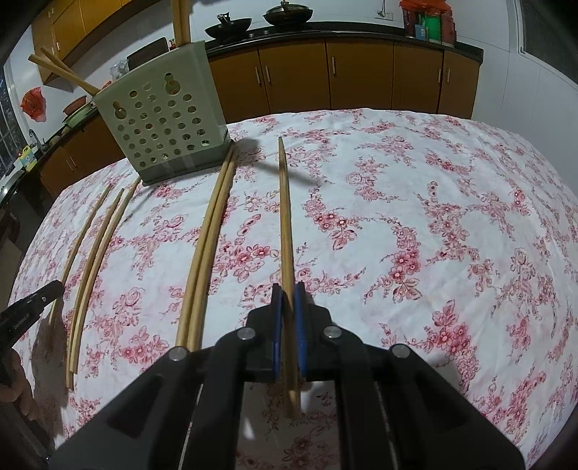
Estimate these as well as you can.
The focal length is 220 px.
**Question:** Please compute the straight-line distance between the spot at pixel 442,372 and the spot at pixel 340,115. [centimeters]
**Answer:** 32.9 cm

**Question:** How far would I have to move to get from the spot at pixel 137,282 to the spot at pixel 472,167 in a straight line? [centimeters]
**Answer:** 37.9 cm

**Question:** The spot at pixel 472,167 — depth? [centimeters]
**Answer:** 19.3 cm

**Question:** Give the depth of the spot at pixel 242,222 relative to the camera. [centimeters]
**Answer:** 17.9 cm

**Question:** Where along the depth axis is the spot at pixel 437,149, counting from the camera? [centimeters]
**Answer:** 22.2 cm

**Question:** How far is it from the spot at pixel 437,149 over to the spot at pixel 242,222? [centimeters]
**Answer:** 25.4 cm

**Question:** Is the camera more than 17 cm away from the spot at pixel 442,372?
**Answer:** No

**Question:** So how far away from us is the spot at pixel 128,146 in this picture? [centimeters]
**Answer:** 20.1 cm

